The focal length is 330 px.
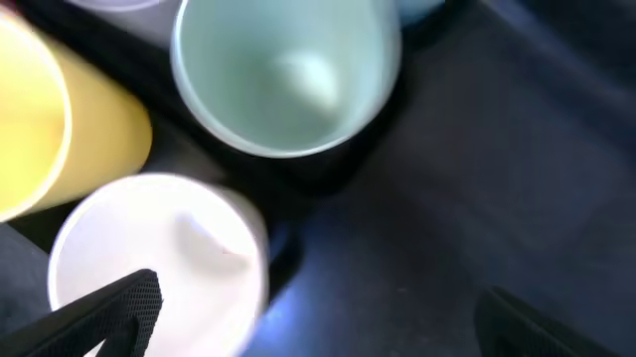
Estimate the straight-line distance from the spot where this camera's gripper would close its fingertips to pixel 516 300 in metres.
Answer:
0.053

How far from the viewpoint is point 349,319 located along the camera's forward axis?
213 mm

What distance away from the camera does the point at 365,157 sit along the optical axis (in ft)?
0.684

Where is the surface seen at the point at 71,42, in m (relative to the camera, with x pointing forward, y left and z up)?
(0.198, 0.151, 0.086)

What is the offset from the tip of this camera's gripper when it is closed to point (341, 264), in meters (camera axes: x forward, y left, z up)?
(0.111, -0.015, -0.023)

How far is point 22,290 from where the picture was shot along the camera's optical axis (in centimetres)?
20.4

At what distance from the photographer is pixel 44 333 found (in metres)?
0.060

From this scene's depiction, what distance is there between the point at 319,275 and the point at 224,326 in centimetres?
9.2

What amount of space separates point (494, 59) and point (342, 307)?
18.8cm

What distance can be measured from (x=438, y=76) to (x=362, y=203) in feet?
0.312

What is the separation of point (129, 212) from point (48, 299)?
0.142 m

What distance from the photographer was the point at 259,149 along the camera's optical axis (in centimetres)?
11.5

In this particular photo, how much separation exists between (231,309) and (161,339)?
3.0 cm

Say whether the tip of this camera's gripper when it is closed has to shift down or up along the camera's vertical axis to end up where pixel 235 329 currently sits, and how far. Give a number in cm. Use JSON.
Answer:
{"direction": "down", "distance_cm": 2.6}

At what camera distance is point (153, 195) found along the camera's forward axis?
122 millimetres

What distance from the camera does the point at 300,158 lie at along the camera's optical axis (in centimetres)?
20.7

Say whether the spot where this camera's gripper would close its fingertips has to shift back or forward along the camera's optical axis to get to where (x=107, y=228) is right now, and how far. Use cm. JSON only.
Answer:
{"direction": "forward", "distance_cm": 2.2}

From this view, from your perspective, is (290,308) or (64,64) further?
(290,308)

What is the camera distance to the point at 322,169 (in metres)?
0.208

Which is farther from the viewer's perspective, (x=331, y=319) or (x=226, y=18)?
(x=331, y=319)

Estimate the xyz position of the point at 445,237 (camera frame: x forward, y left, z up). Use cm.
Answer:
(21.3, -8.4, -3.7)

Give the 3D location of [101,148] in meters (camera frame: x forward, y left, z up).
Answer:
(0.138, 0.092, 0.014)

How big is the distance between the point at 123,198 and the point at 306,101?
0.349ft

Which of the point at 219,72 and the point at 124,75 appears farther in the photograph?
the point at 124,75

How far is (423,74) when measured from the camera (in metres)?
0.207
